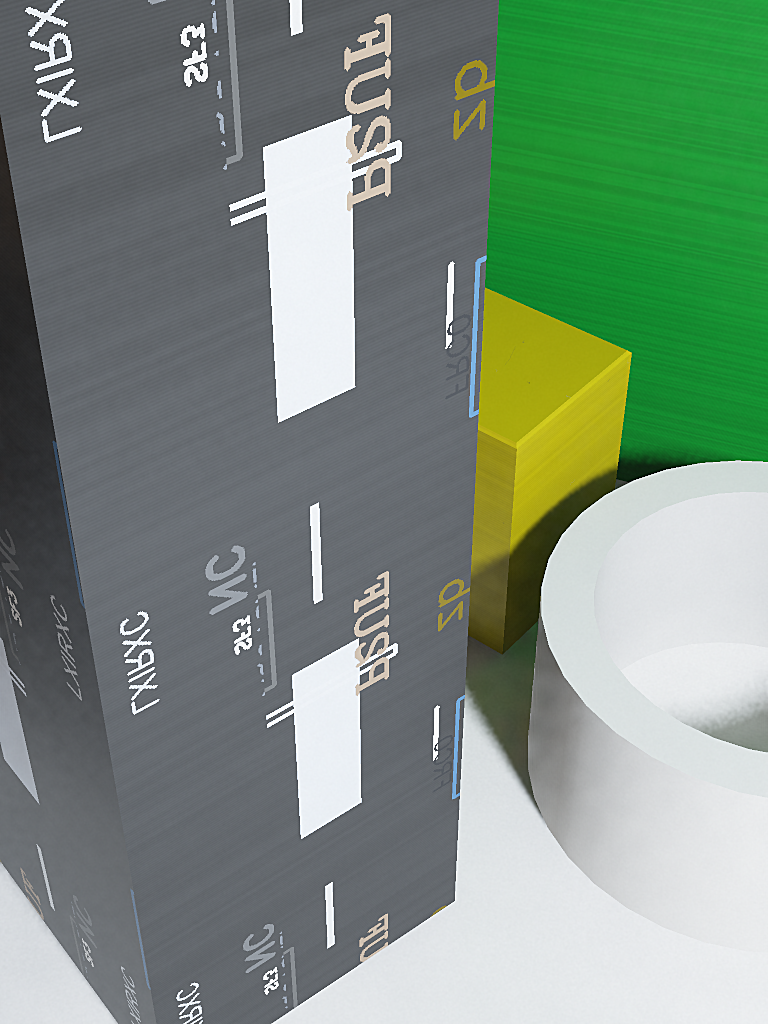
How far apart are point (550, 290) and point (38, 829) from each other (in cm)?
18.9

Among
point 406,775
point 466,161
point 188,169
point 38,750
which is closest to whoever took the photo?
point 188,169

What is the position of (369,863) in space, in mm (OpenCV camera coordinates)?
(-3, 66, 305)

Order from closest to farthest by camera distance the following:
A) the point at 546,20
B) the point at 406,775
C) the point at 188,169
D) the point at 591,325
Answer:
the point at 188,169 → the point at 406,775 → the point at 546,20 → the point at 591,325

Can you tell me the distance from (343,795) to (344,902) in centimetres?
3.2

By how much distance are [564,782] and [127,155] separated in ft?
0.626

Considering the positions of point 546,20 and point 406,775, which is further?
point 546,20

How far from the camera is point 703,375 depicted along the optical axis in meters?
0.406

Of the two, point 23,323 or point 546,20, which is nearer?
point 23,323

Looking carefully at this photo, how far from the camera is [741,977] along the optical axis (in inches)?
12.74

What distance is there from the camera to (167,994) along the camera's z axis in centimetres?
28.5

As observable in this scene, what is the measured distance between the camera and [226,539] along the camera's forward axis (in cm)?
23.0

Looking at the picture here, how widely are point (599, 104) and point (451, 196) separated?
163 millimetres

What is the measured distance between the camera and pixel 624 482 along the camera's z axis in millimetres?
437

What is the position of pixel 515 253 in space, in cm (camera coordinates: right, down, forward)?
(3.3, -6.4, 40.5)

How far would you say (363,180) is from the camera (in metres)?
0.209

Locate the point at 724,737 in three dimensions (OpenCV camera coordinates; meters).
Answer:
(0.078, 0.051, 0.370)

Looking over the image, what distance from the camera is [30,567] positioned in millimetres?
233

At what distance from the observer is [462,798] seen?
357mm

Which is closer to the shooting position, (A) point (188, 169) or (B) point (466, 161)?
(A) point (188, 169)

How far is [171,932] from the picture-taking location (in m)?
0.276

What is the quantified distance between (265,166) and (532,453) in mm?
165

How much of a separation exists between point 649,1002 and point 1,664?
0.144m
